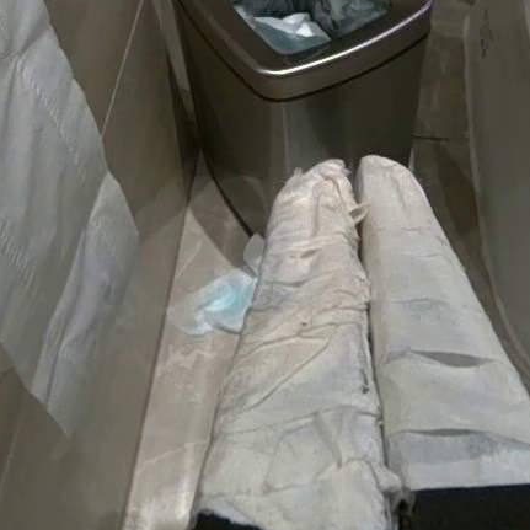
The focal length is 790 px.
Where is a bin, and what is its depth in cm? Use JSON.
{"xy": [303, 85], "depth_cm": 63.2}
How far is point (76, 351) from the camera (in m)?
0.338
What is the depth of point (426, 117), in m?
0.986
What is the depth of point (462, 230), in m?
0.898
